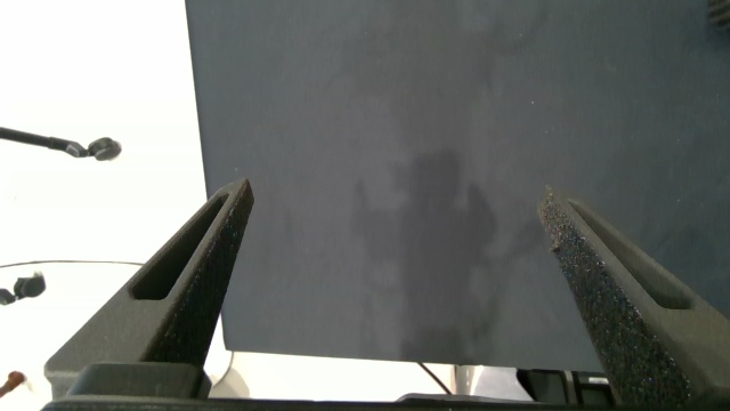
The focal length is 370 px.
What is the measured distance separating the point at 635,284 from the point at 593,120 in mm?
285

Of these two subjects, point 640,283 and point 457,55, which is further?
point 457,55

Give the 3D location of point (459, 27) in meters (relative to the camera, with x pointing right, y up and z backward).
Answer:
(0.083, 0.156, -0.324)

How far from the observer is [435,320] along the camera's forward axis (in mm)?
369

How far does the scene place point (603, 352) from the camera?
0.090 meters

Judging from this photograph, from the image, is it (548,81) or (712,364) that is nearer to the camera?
(712,364)

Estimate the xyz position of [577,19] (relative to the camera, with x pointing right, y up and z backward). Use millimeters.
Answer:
(179, 156, -309)

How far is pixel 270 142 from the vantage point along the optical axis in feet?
1.210

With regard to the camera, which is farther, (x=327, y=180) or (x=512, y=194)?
(x=327, y=180)

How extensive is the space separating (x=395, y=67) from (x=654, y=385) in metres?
0.312

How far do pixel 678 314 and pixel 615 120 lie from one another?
297 millimetres

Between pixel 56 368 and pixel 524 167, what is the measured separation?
339 millimetres

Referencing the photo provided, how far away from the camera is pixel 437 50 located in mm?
330

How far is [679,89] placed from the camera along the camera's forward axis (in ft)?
0.996

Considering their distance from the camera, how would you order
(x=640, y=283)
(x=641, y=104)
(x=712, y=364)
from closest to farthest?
(x=712, y=364)
(x=640, y=283)
(x=641, y=104)

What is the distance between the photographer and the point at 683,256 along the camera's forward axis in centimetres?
32.1

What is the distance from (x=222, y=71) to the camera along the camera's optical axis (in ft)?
1.201

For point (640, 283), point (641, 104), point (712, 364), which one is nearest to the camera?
point (712, 364)

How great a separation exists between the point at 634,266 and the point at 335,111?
0.297 meters

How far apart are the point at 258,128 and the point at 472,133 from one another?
207 millimetres

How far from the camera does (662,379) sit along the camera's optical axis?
0.071 metres

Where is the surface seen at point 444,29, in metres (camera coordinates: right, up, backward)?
(0.070, 0.156, -0.327)

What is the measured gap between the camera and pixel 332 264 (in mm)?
378
